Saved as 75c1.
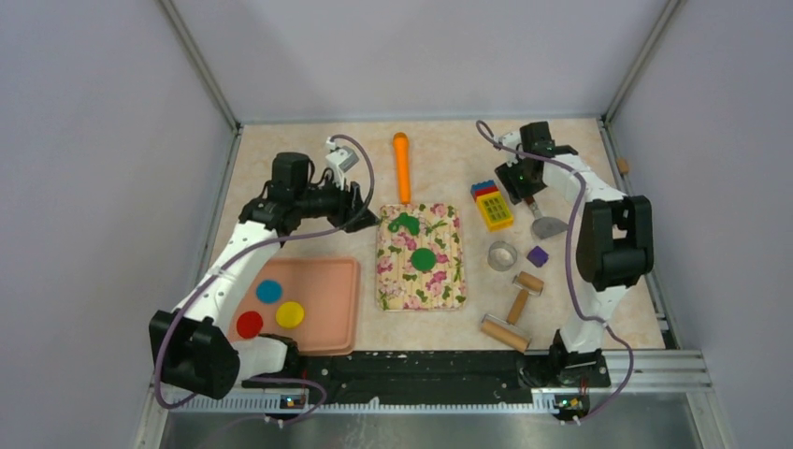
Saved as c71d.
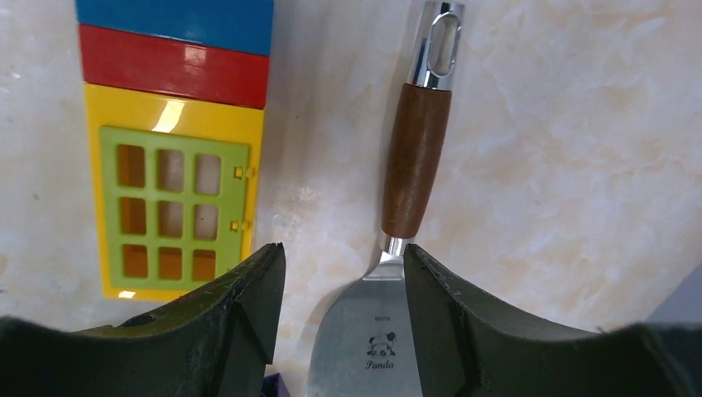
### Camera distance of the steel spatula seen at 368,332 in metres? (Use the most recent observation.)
0.222

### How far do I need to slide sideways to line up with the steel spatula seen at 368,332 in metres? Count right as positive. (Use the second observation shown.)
0.015

